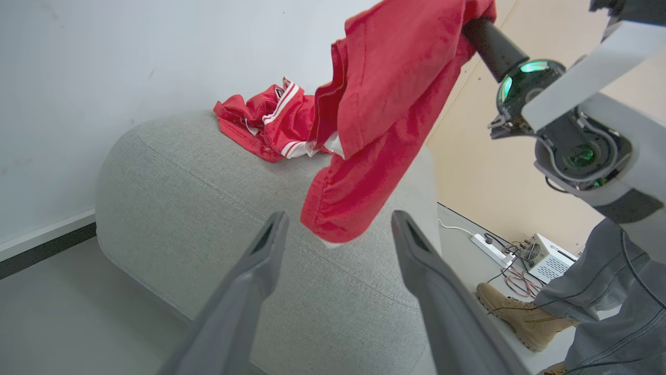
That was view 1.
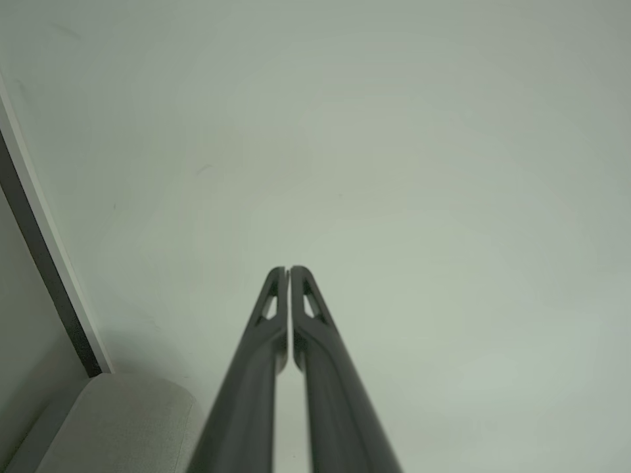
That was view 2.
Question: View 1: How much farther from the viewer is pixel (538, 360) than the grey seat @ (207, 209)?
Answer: approx. 19.3 in

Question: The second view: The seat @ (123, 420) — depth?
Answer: approx. 21.1 in

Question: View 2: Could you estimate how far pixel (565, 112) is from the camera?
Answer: approx. 21.6 in

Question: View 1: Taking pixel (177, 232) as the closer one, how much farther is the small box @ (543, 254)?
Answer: approx. 36.6 in

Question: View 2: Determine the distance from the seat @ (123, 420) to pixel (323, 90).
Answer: approx. 26.4 in

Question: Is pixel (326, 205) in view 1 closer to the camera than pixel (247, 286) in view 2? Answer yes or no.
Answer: yes

